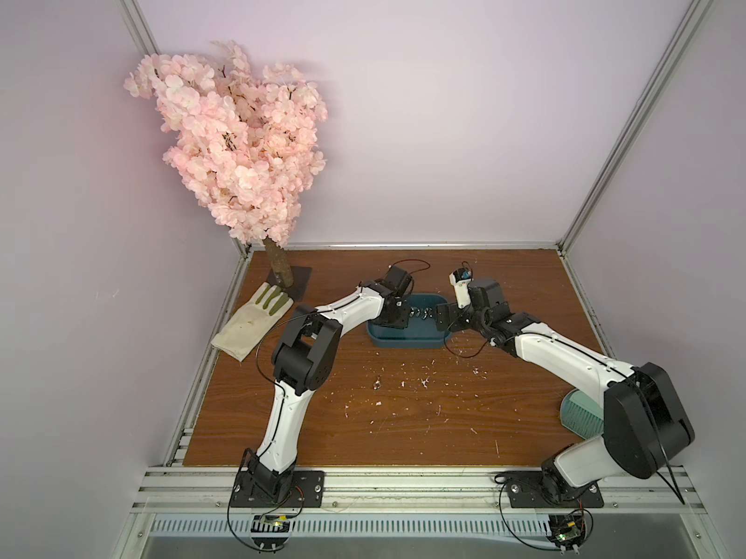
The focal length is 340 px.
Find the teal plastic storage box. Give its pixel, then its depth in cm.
(421, 307), 104.5 cm
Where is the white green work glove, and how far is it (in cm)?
(259, 316), 104.7 cm
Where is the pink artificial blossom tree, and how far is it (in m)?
(244, 146), 0.684 m
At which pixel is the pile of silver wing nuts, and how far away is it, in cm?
(422, 312), 104.3 cm
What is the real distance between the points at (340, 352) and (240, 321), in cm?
32.9
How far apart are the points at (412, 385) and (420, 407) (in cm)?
6.1
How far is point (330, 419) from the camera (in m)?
0.85
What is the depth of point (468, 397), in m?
0.89
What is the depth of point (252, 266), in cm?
120.0
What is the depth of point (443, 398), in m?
0.88
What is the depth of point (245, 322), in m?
1.03
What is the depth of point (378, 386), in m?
0.89
